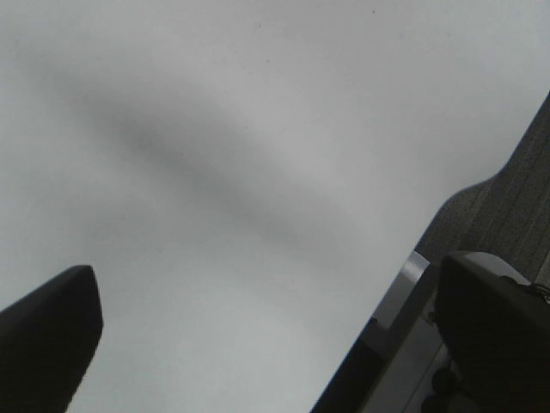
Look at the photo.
lens-to-pixel x=43, y=132 distance	23.7 centimeters.
estimated depth of pixel x=222, y=269	25.4 centimeters.
closer one (pixel x=523, y=223, pixel x=304, y=148)	Pixel x=304, y=148.
measured depth of pixel x=345, y=85	28.4 centimeters.
pixel x=536, y=60 distance from viewpoint	32.7 centimeters.
pixel x=206, y=45 depth value	26.4 centimeters.
d(pixel x=206, y=45, pixel x=304, y=148)	8.8 centimeters.
